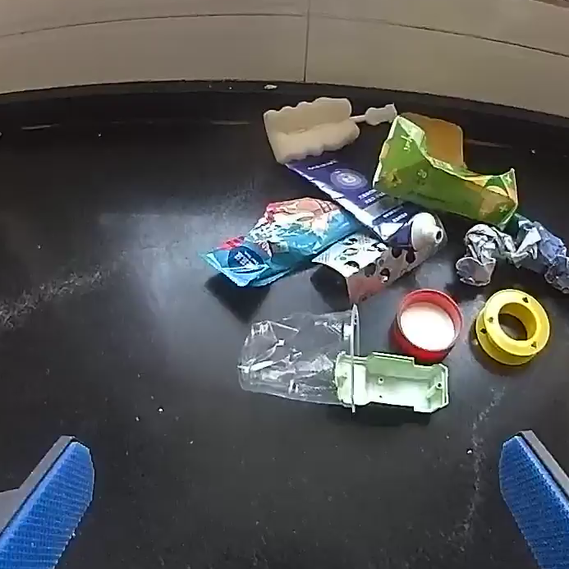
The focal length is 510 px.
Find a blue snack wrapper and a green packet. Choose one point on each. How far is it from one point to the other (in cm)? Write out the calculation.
Blue snack wrapper: pixel (291, 233), depth ≈ 38.8 cm
Green packet: pixel (423, 166), depth ≈ 36.8 cm
Difference across the image ≈ 11.3 cm
Depth difference = 38.8 − 36.8 = 2.0 cm
Distance = √(difference across the image² + depth difference²) = √(11.3² + 2.0²) = 11.5 cm
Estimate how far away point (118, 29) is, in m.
0.400
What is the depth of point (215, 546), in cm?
28.7
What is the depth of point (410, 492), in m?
0.307
